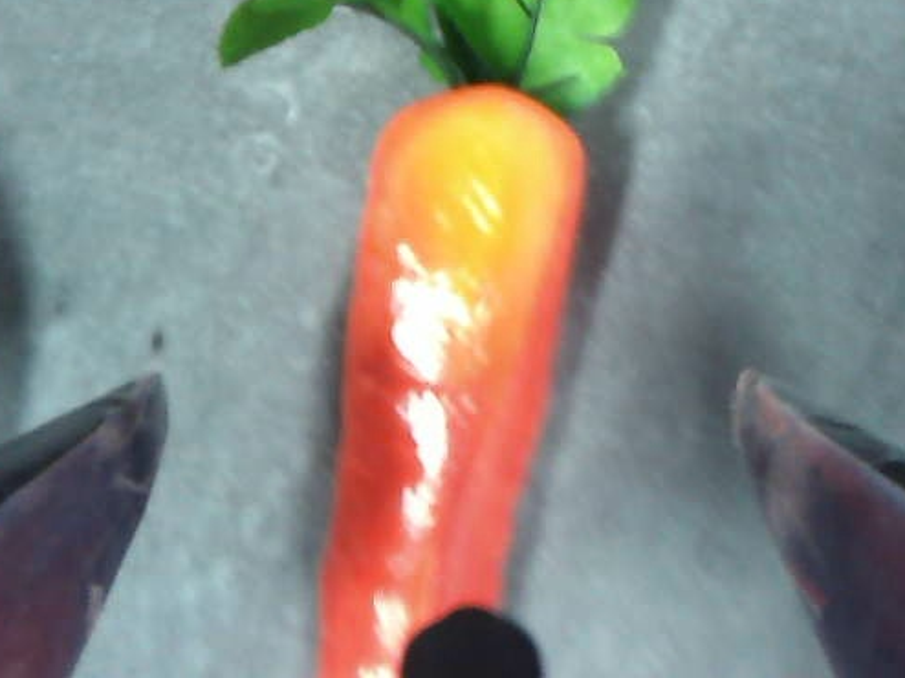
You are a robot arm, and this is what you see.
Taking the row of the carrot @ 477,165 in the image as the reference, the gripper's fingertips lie below it.
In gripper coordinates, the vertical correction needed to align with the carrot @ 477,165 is 3.5cm up.
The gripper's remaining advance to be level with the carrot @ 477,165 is 1.4cm.
